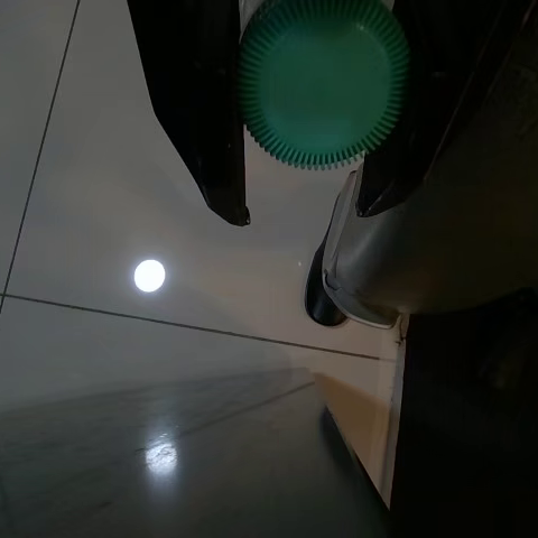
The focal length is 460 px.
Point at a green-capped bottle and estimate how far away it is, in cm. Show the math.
Pixel: (324, 79)
Endpoints: (238, 84), (409, 84)
Apparent span = 409 - 238 = 171 px
Physical span ~ 2.8 cm
Distance from the camera = focal length * physical span / apparent span = 460 * 2.8 / 171 = 7.5 cm
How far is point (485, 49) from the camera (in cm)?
6.3
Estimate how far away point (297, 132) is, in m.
0.079
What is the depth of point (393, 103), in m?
0.076
